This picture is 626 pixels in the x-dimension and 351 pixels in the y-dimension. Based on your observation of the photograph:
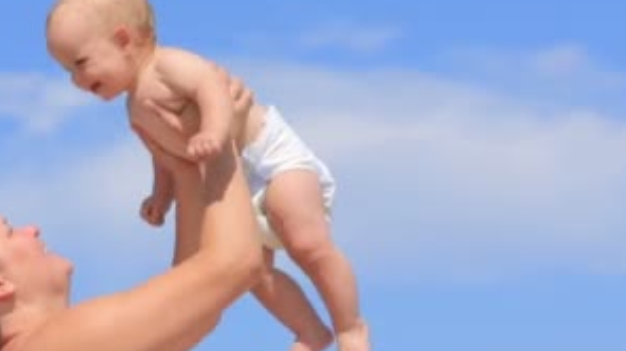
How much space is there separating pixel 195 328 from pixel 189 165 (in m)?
0.82

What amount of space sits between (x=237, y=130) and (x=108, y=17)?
0.81 meters

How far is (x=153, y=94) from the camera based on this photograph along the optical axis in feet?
21.9

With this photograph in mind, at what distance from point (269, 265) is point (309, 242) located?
297mm

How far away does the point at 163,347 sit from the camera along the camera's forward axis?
6232 mm

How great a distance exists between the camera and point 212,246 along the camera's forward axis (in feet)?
20.8

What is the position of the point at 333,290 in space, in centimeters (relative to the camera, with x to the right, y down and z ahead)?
(8, 47, 732)

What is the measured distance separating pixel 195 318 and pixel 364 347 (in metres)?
1.33

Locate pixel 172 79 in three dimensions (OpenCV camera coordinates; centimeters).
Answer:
(-53, -36, 663)

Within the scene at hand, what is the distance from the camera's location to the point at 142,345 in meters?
6.16

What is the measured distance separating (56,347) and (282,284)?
1467 millimetres

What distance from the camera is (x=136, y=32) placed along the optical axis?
672 cm

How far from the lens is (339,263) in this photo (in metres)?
7.28

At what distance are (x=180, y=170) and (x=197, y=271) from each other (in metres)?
0.73

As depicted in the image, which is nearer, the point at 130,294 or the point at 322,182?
the point at 130,294

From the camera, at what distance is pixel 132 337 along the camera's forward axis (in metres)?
6.14

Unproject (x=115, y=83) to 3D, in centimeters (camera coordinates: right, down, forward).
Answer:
(-75, -35, 672)

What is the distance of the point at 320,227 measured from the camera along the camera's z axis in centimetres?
725

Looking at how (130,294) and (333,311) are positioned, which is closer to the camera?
(130,294)

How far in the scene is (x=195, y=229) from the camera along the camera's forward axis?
22.7 ft
